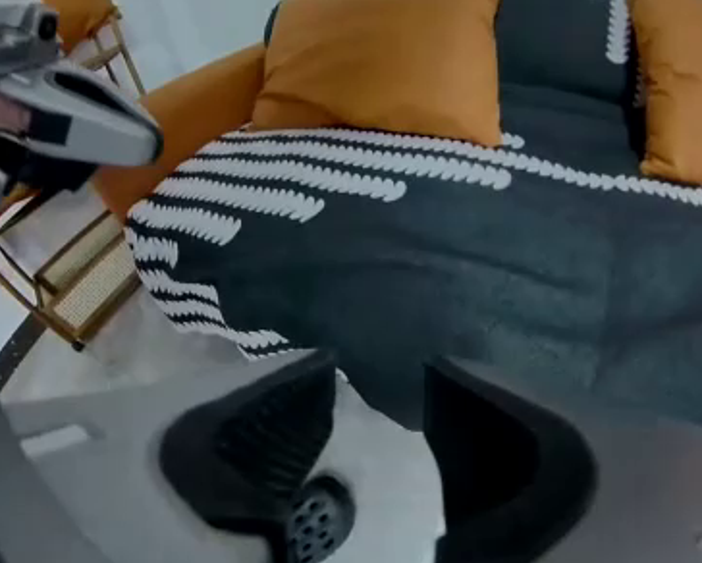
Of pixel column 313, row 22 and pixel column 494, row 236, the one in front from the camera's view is pixel column 494, row 236.
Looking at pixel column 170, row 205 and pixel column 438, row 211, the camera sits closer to pixel column 438, row 211.
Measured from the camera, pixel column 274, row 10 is 57.7 centimetres away.
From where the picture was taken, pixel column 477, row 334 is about 24.1 centimetres away.
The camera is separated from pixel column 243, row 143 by 54.0 centimetres.
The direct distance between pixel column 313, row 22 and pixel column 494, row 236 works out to 53.0 centimetres.
